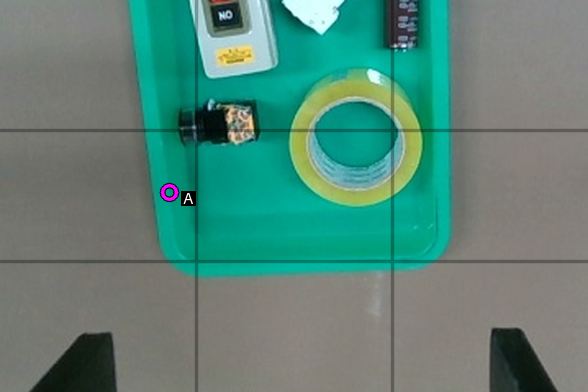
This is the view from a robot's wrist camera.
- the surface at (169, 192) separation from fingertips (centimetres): 42.8
